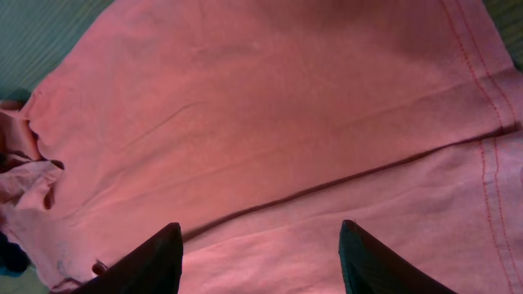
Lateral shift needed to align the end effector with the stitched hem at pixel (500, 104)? right: 142 millimeters
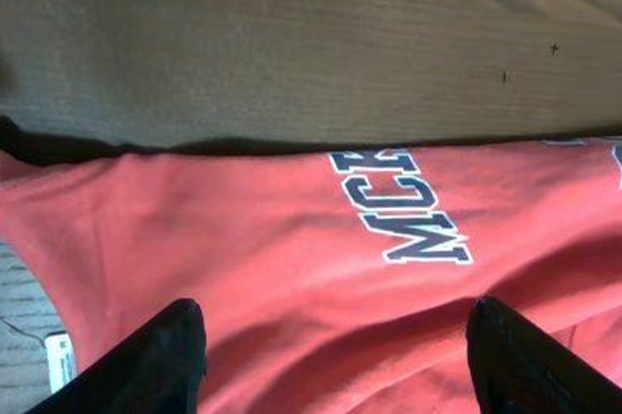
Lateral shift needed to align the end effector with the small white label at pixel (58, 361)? left: 118 millimeters
